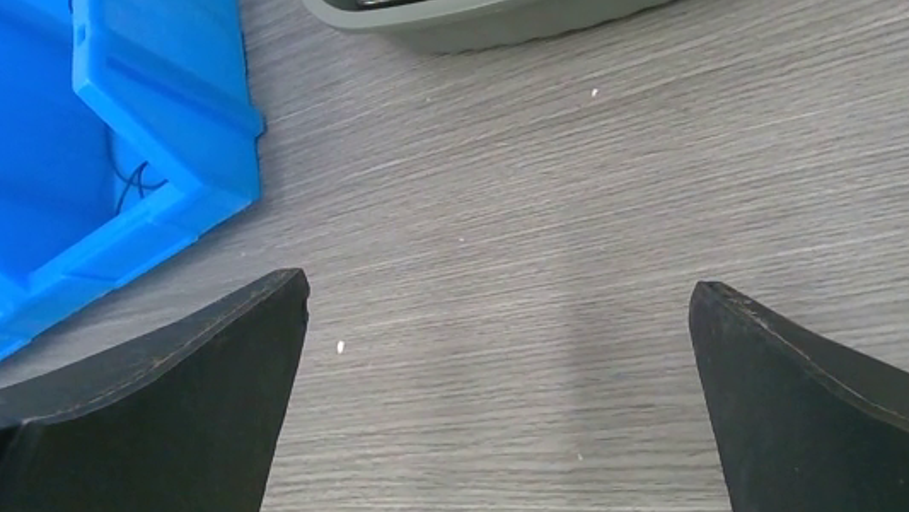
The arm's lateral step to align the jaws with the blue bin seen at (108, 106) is 18.0 cm to the left.
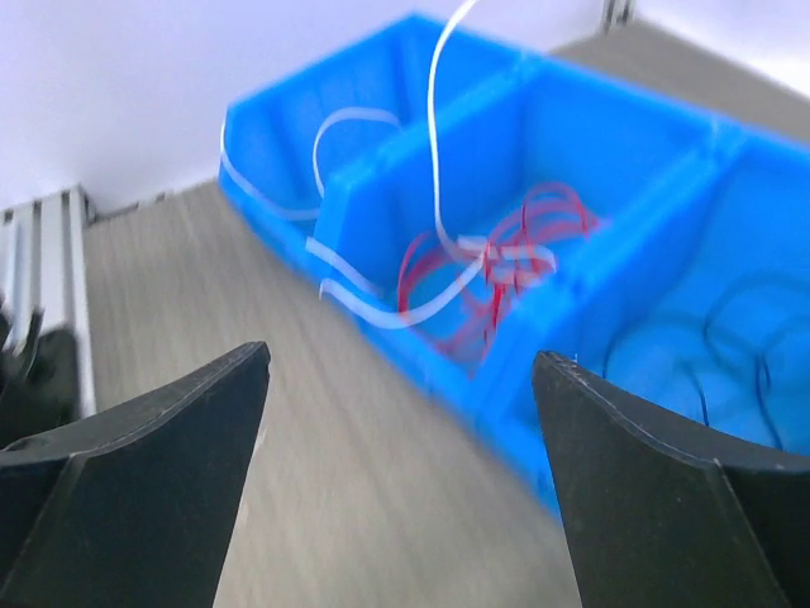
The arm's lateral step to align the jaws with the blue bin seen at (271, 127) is 11.2 cm to the left.
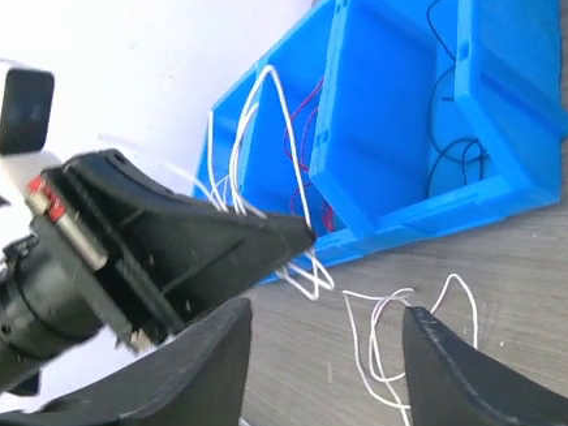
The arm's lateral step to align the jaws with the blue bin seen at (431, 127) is 9.2 cm to the right.
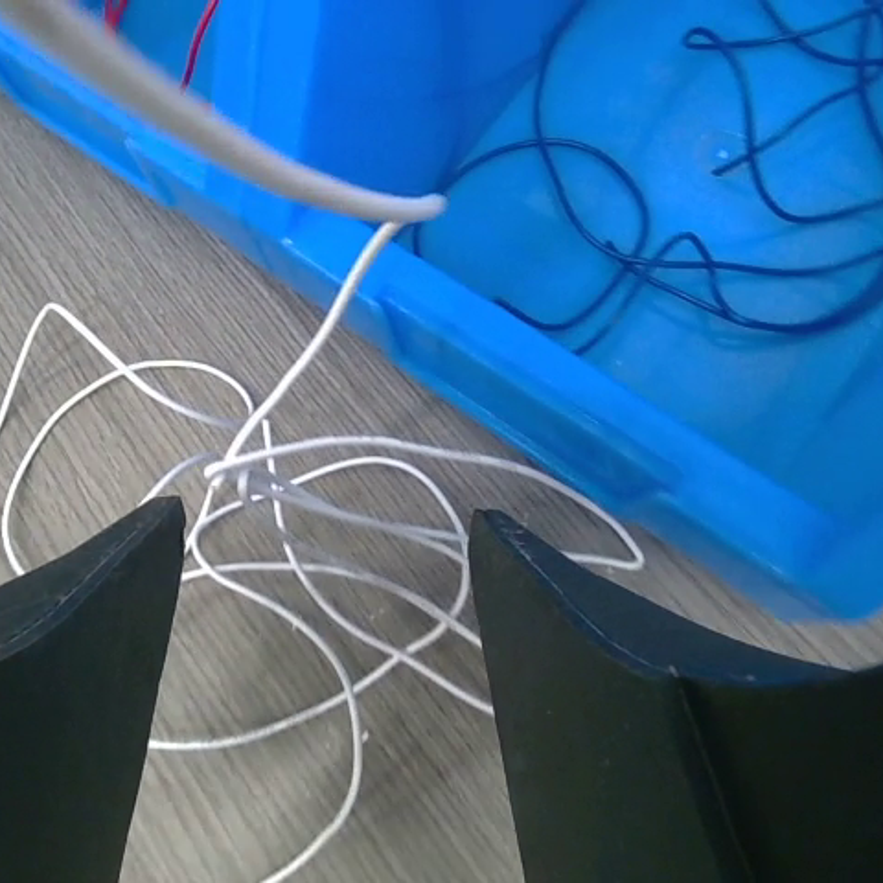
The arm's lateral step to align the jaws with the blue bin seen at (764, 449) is 11.5 cm to the right.
